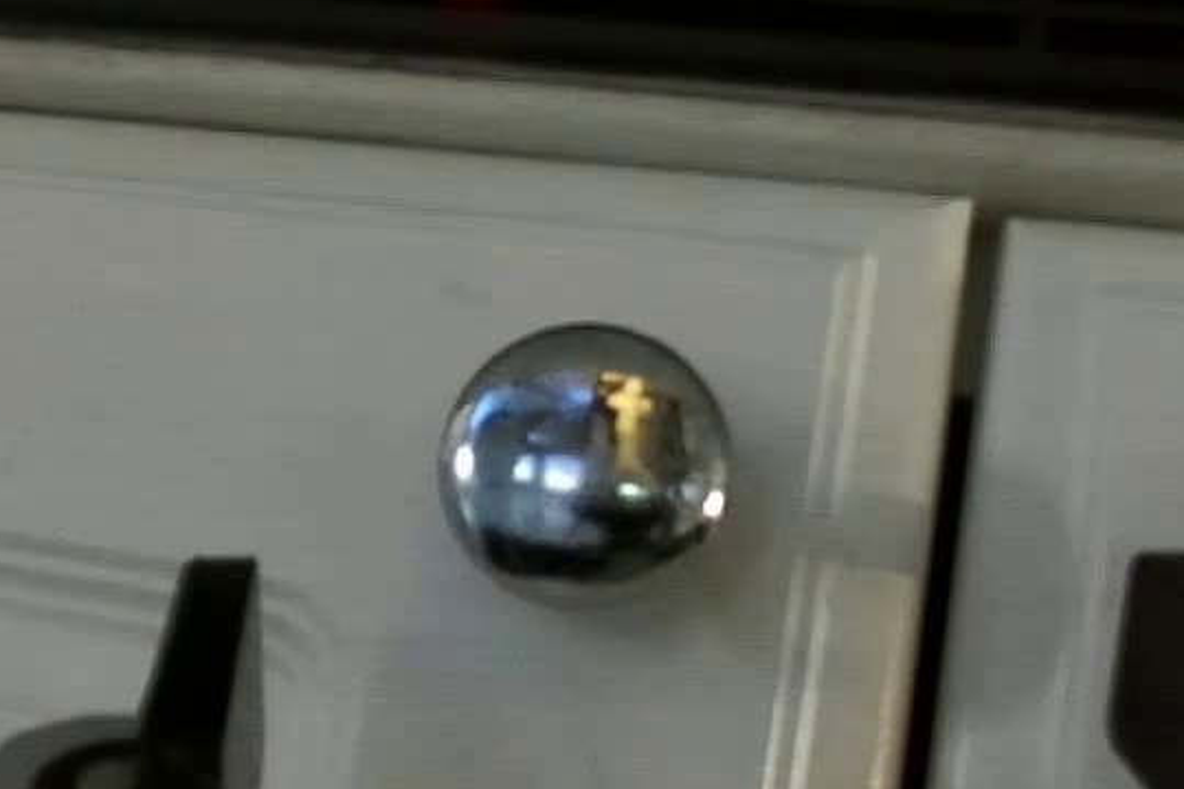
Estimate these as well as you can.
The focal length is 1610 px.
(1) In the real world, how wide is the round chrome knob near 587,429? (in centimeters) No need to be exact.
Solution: 3 cm.
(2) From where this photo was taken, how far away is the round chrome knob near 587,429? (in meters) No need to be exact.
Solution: 0.18 m.
